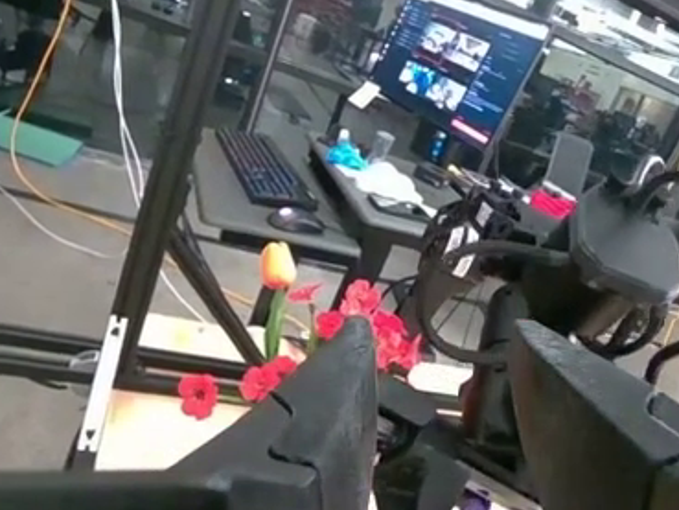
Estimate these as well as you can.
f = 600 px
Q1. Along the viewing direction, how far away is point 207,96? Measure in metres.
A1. 0.65

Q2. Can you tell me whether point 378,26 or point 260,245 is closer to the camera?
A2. point 260,245

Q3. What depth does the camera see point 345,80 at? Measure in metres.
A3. 3.72

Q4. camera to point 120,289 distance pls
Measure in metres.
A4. 0.73

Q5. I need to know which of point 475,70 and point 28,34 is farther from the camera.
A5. point 28,34

